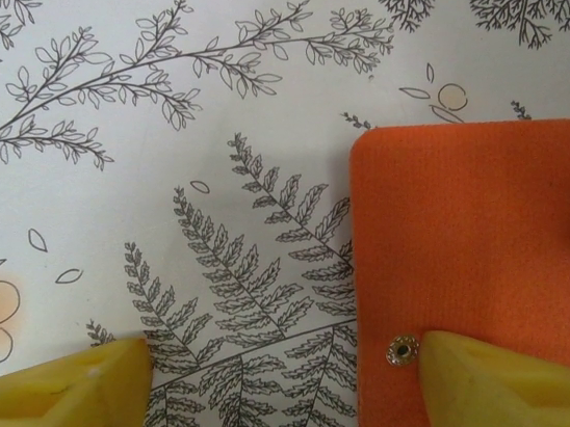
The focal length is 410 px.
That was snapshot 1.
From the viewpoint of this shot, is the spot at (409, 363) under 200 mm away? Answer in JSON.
{"estimate": true}
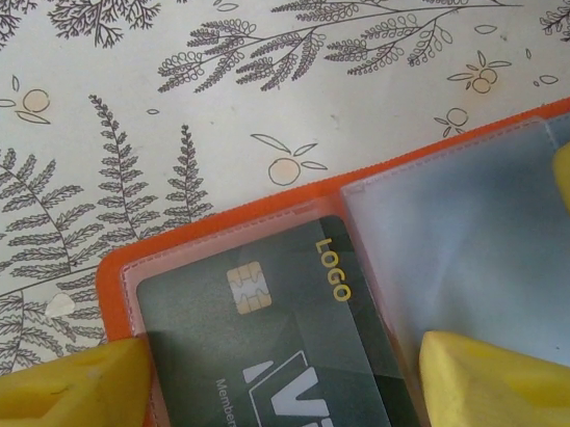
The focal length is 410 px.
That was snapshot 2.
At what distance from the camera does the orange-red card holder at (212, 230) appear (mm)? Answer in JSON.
{"estimate_mm": 103}
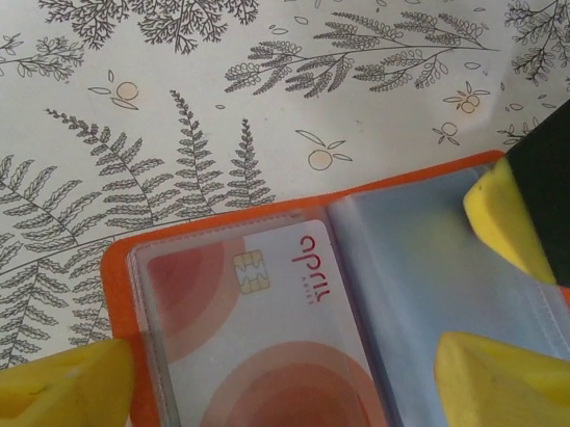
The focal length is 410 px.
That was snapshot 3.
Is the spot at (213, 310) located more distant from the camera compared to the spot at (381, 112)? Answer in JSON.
{"estimate": false}
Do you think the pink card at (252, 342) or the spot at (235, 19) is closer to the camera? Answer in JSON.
{"estimate": "pink card at (252, 342)"}
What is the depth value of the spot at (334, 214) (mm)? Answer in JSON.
{"estimate_mm": 136}
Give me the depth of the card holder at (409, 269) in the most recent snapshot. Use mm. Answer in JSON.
{"estimate_mm": 129}
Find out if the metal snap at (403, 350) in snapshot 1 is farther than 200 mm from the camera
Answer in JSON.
{"estimate": false}
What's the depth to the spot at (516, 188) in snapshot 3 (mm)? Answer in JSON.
{"estimate_mm": 103}
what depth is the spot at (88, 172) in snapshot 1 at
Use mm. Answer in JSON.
{"estimate_mm": 101}
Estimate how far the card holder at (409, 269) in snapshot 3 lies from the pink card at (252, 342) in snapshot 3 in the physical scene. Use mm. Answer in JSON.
{"estimate_mm": 54}
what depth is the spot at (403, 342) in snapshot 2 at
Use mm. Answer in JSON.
{"estimate_mm": 96}
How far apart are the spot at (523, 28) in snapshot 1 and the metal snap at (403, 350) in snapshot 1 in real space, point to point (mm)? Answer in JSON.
{"estimate_mm": 88}
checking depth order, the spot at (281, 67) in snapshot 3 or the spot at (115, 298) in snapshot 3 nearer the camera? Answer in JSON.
{"estimate": "spot at (115, 298) in snapshot 3"}
